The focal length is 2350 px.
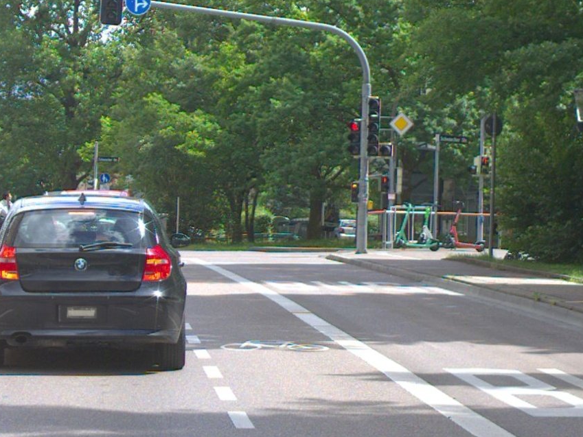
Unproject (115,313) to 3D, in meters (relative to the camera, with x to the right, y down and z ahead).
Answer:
(-1.38, 0.74, 18.36)

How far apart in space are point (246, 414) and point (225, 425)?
0.73 m

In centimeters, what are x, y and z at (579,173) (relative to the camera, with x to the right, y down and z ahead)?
(555, -86, 4583)

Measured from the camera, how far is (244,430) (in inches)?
579

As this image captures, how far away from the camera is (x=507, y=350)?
2210 cm

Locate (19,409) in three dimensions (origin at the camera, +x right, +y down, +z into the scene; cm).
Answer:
(-182, 127, 1565)

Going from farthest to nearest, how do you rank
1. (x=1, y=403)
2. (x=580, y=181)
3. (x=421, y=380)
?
(x=580, y=181) > (x=421, y=380) > (x=1, y=403)

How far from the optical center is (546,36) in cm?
4039

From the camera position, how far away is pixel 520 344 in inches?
911

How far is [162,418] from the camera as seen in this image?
15363mm

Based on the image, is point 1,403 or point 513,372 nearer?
point 1,403

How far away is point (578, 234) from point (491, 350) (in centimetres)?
2415

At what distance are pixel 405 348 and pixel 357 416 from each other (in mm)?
6518

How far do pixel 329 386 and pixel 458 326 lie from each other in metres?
7.99

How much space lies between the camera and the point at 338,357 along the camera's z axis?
20.9 metres

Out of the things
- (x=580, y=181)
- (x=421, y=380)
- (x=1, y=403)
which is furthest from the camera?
(x=580, y=181)

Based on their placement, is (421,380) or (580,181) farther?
(580,181)

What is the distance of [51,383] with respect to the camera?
703 inches

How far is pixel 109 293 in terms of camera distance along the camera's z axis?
1825 centimetres

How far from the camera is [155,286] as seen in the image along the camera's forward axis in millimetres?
18422

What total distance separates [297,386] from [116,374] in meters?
1.67

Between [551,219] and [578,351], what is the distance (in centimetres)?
2592
